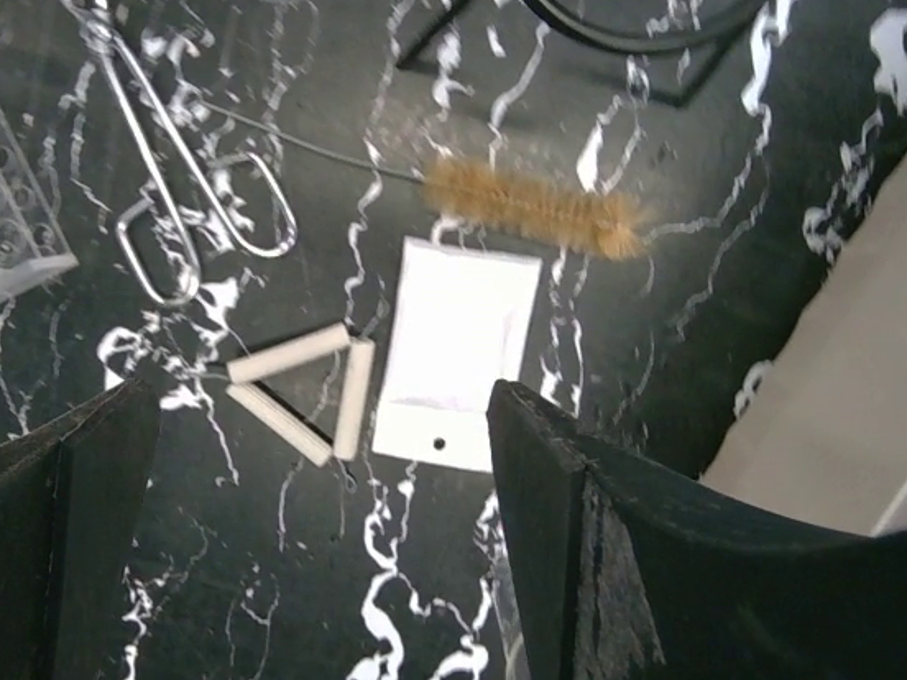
**Is the brush @ (516, 204) still farther away than 7.2 centimeters along the line the tool tip is pointing? Return a boolean.**
True

**Tell me if the tool tip is pointed at the brush @ (516, 204) with no more than 4.7 centimeters of miss. Return a boolean.**
False

